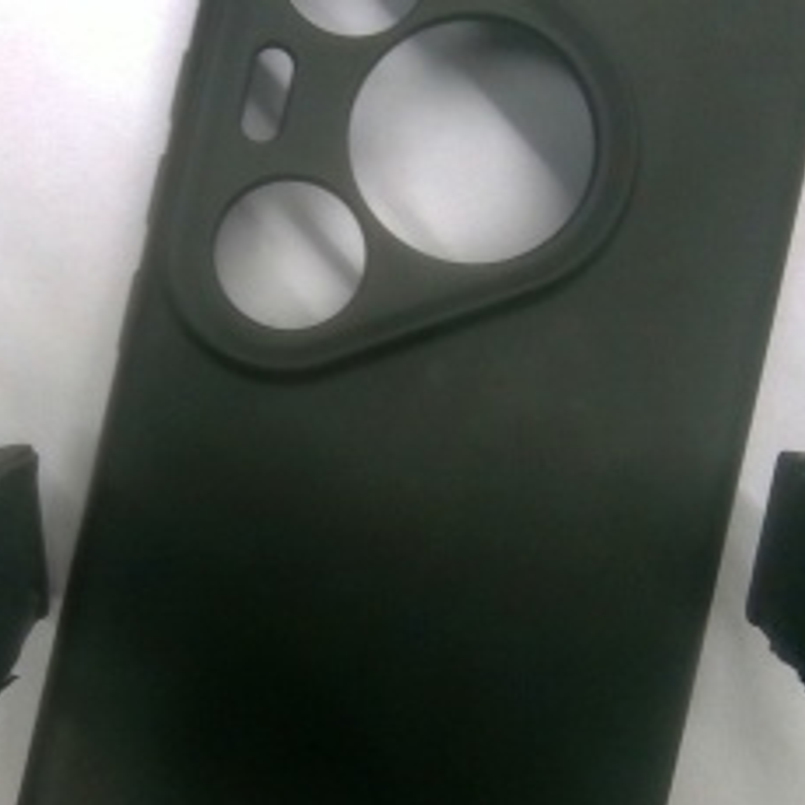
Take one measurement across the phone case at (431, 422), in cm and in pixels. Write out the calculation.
Physical span ≈ 7.6 cm
Endpoints: (122, 355), (734, 489)
Span in the image = √((734 − 122)² + (489 − 355)²) = 626 px
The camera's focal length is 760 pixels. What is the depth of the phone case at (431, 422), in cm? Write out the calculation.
Distance = focal length × physical span / span in the image = 760 × 7.6 / 626 = 9.2 cm
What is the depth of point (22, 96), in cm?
10.1
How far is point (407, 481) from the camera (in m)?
0.091
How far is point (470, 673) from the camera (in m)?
0.091
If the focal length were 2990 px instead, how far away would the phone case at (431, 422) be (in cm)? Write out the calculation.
Distance = focal length × physical span / span in the image = 2990 × 7.6 / 626 = 36.3 cm
